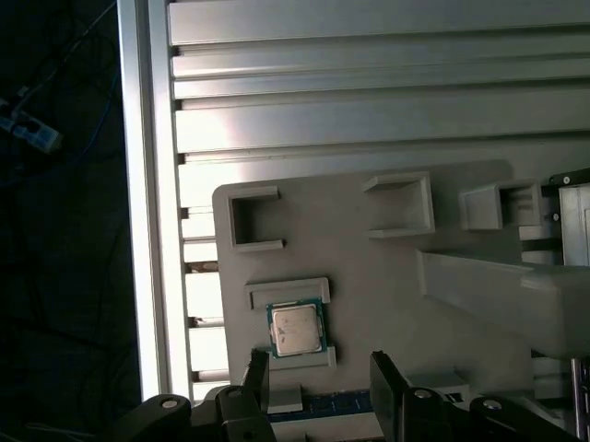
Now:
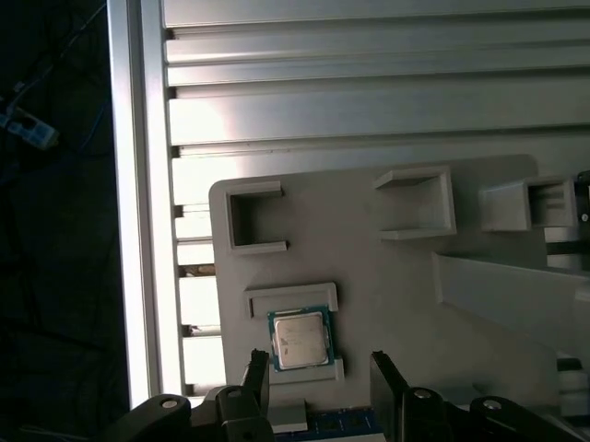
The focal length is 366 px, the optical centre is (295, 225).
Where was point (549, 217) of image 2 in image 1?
[520, 217]
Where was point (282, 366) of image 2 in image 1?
[280, 354]
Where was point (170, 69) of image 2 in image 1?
[176, 83]
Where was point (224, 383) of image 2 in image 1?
[227, 372]
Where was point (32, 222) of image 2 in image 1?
[37, 223]
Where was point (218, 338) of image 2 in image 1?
[222, 329]
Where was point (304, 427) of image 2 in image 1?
[300, 408]
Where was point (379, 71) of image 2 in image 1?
[367, 84]
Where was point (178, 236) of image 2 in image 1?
[184, 235]
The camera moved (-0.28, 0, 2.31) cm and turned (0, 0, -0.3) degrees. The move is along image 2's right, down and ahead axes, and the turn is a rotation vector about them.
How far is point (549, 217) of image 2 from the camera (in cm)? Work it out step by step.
In image 1: (520, 217)
Lens distortion: small
Without the rotation = (520, 217) rotated by (0, 0, 0.3) degrees = (520, 218)
Shift in x = 520 - 549 = -29 px
Pixels from centre = 520 - 295 = 225 px
Depth = (focal length * move right - pixels from centre * move ahead) / shift = (366 * (-0.28) - 225 * 2.31) / (-29) = (-102.48 - 519.75) / (-29) = -622.23 / (-29) = 21.5 cm
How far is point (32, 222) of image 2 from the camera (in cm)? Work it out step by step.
In image 1: (37, 223)
Lens distortion: small
Without the rotation = (37, 223) rotated by (0, 0, 0.3) degrees = (37, 222)
Shift in x = 37 - 32 = 5 px, too small to triangulate
Estimated depth ~ 104.2 cm
